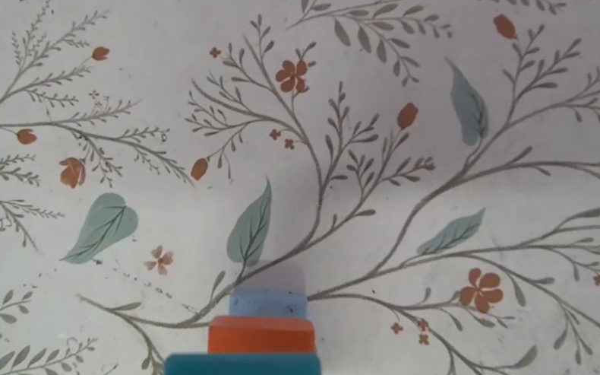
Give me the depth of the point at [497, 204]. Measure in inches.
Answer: 8.2
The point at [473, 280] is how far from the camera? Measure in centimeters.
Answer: 20.6
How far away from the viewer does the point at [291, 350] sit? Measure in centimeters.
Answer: 14.0
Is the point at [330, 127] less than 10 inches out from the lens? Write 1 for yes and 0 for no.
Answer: 1
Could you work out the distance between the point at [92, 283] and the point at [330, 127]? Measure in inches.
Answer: 4.4
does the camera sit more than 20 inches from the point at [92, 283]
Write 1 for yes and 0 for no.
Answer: 0
